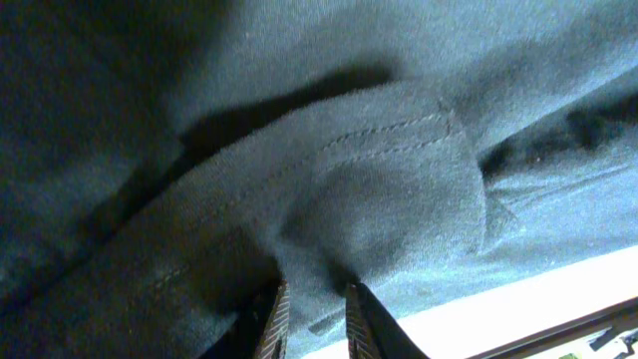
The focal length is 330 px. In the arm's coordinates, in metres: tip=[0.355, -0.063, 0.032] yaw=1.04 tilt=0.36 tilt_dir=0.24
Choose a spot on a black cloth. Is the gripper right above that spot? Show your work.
Black cloth: pixel (313, 96)
Spot straight below the gripper: (291, 203)
Error right in the image: about 0.009 m
Error up in the image: about 0.044 m
Image right, in the arm's axes = (cos(yaw), sin(yaw)) = (cos(1.04), sin(1.04)) = (0.506, 0.862)
Image up, in the arm's axes = (-sin(yaw), cos(yaw)) = (-0.862, 0.506)
Move = error right * image right + error up * image up = 0.009 * (0.506, 0.862) + 0.044 * (-0.862, 0.506) = (-0.033, 0.030) m
Target = tip + move = (0.355, -0.063) + (-0.033, 0.030) = (0.322, -0.033) m
Length of the move = sqrt((-0.033)^2 + 0.030^2) = 0.045 m
Lined up (within 0.02 m)? 0.045 >= 0.02, so no
